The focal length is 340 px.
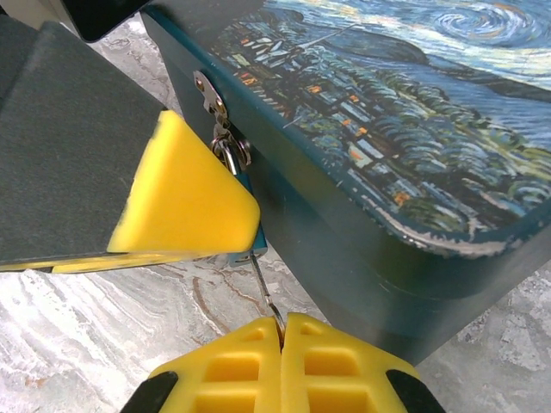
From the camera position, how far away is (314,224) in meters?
0.101

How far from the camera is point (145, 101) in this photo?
7.8 centimetres

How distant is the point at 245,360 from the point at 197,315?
0.324 feet

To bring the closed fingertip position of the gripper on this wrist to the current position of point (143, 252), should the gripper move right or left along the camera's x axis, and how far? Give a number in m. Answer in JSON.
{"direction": "left", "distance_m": 0.031}

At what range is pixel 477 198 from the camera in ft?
0.199

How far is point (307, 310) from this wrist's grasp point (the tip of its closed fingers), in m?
0.064

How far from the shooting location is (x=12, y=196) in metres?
0.067

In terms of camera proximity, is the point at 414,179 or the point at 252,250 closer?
the point at 414,179

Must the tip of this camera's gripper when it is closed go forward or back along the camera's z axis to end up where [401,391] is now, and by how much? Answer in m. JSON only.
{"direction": "back", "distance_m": 0.036}

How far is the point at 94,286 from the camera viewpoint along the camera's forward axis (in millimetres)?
183

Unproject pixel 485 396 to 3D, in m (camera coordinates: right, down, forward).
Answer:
(0.078, 0.071, 0.125)

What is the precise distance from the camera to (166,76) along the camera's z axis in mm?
272

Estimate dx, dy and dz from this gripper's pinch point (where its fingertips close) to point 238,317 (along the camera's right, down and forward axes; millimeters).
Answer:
(-19, 17, 66)

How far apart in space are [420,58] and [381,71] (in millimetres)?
11

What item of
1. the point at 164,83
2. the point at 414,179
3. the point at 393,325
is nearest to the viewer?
the point at 414,179

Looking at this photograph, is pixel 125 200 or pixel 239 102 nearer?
pixel 125 200

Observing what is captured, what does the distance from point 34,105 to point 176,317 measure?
12.1cm

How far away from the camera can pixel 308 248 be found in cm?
12.0

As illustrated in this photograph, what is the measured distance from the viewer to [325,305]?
13.9cm

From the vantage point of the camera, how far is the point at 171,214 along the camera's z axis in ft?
0.255

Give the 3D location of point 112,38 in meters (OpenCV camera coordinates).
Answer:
(-0.159, -0.163, 0.322)

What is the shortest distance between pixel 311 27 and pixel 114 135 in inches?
2.78

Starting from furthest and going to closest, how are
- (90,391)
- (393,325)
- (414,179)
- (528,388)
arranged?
(90,391) > (528,388) > (393,325) > (414,179)

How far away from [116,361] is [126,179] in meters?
0.124

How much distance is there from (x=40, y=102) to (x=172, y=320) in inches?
4.77

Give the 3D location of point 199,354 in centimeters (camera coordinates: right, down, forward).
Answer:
(-1.6, 3.1, 7.1)

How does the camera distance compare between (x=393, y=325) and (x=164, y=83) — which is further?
(x=164, y=83)
